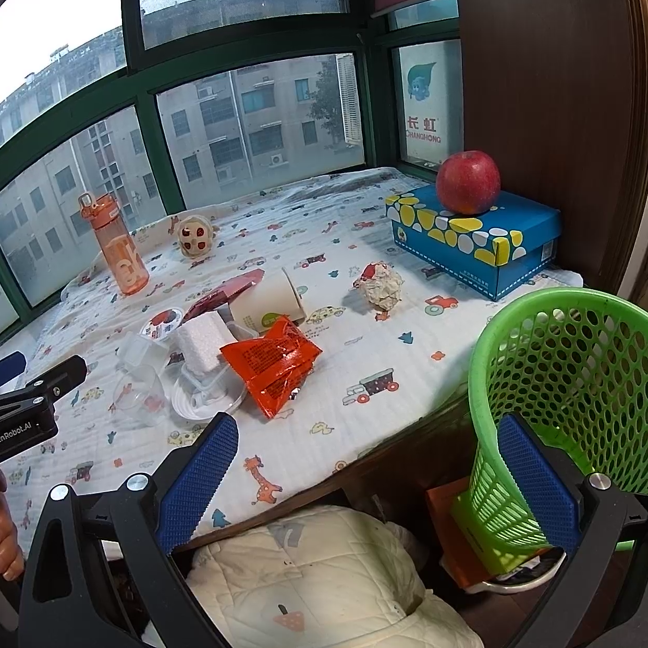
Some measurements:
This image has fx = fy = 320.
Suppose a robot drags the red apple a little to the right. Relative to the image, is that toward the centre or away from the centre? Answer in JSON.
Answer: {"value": "away from the centre"}
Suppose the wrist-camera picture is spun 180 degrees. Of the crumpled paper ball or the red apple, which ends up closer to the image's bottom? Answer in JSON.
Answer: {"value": "the red apple"}
